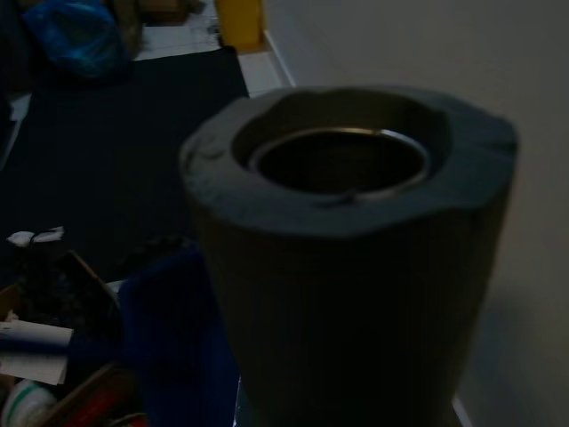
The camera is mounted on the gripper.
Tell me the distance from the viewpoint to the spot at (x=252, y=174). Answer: About 2.7 inches from the camera.
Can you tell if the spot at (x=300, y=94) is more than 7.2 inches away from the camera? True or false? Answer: false
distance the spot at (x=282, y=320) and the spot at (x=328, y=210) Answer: I'd say 0.9 inches.
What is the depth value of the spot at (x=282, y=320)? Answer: The spot at (x=282, y=320) sits about 2.7 inches away.
